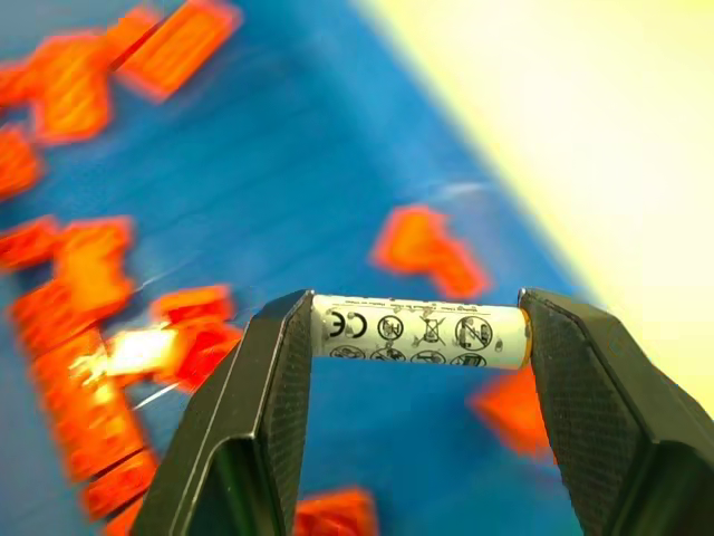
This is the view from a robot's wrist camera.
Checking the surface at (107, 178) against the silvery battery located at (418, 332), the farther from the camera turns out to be the surface at (107, 178).
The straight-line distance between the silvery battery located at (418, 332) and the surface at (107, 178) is 198 mm.
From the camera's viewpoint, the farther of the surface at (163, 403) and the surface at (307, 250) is the surface at (307, 250).
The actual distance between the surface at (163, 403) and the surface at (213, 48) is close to 192 mm.
